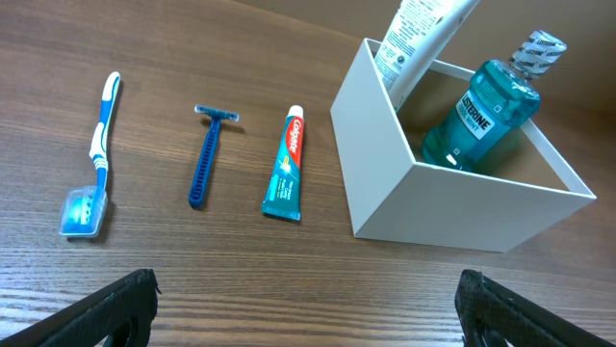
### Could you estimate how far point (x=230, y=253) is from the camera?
I'd estimate 239mm.

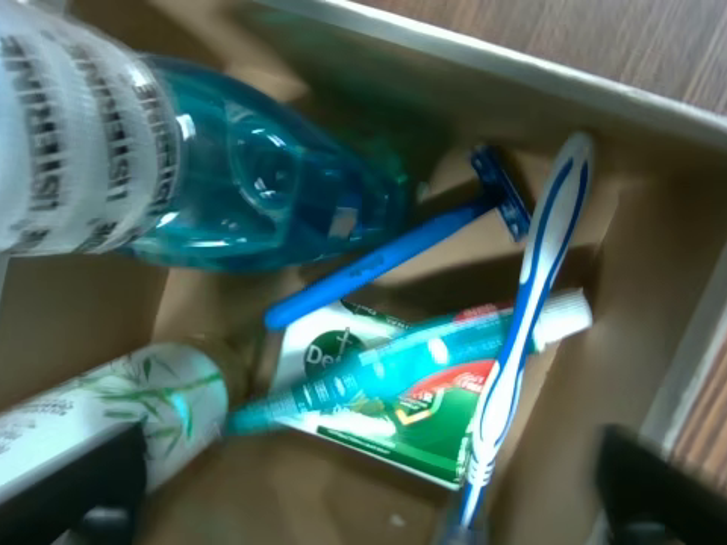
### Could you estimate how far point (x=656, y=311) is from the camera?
I'd estimate 133mm.

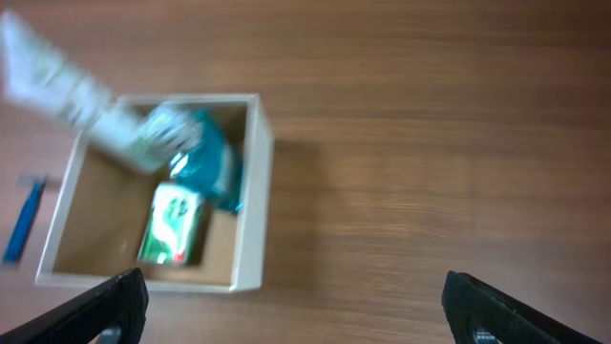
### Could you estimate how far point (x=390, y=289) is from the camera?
I'd estimate 340mm.

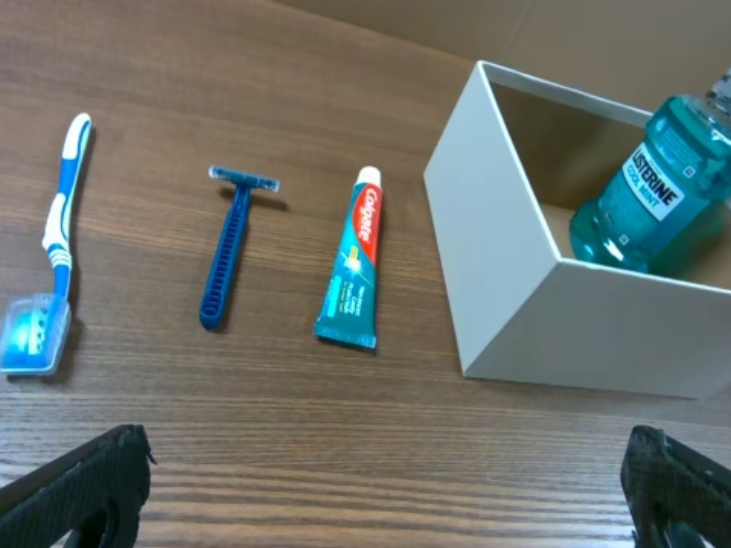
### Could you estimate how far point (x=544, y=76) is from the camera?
I'd estimate 624mm.

